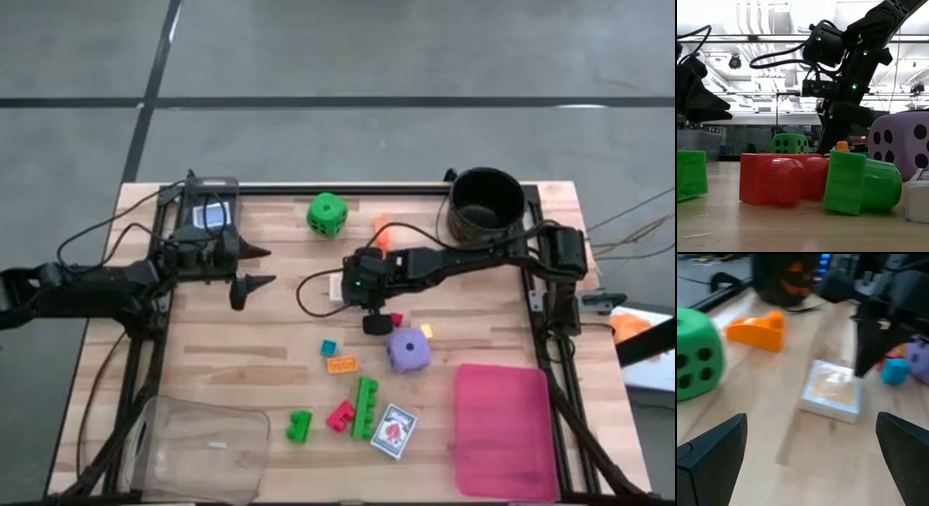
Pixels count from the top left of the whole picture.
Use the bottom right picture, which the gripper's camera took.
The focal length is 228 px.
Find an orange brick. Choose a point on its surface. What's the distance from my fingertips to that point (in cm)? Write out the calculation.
Where the fingertips would meet: at (814, 421), depth ≈ 11.0 cm
Orange brick: at (757, 329), depth ≈ 34.7 cm
Ahead = object depth - fingertip depth = 34.7 - 11.0 = 23.7 cm
Right of the fingertips ≈ -6.6 cm
Down from the fingertips ≈ -9.9 cm
Distance = √(ahead² + right² + down²) = √(23.7² + (-6.6)² + (-9.9)²) = 26.5 cm
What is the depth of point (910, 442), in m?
0.081
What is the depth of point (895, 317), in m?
0.251
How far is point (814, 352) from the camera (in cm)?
37.8
